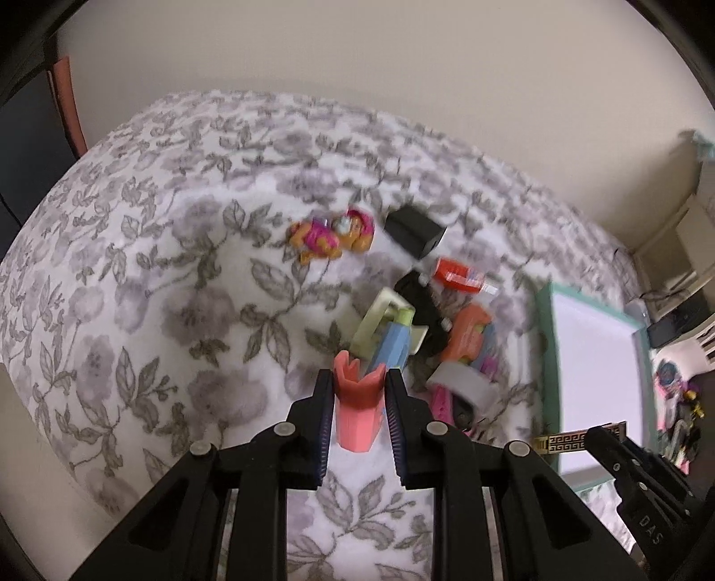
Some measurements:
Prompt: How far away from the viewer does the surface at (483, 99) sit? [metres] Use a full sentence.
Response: The range from the camera to the surface at (483, 99) is 0.358 metres.

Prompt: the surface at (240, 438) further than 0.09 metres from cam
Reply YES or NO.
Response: YES

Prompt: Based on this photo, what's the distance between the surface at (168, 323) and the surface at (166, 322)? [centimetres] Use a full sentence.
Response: The surface at (168, 323) and the surface at (166, 322) are 0.3 centimetres apart.

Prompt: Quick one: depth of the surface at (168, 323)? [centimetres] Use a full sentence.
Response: From where the picture was taken, the surface at (168, 323) is about 20.2 centimetres away.

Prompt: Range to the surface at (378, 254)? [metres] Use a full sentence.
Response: The range from the camera to the surface at (378, 254) is 0.269 metres.

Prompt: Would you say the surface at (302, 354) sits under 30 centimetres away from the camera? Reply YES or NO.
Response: YES

